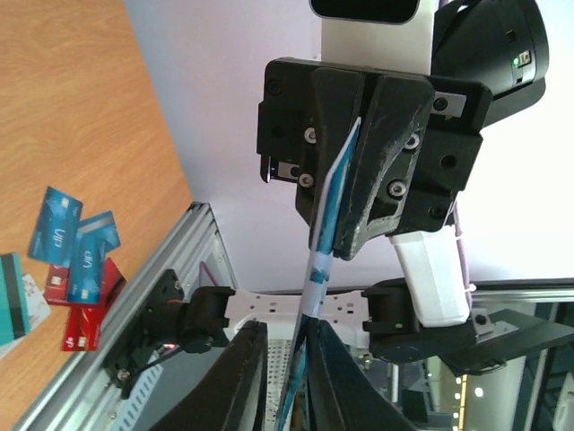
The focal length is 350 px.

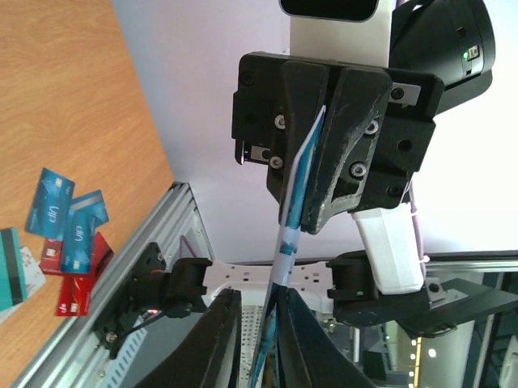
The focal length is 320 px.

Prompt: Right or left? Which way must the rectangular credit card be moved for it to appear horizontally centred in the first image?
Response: right

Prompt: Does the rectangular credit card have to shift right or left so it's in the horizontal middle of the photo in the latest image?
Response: right

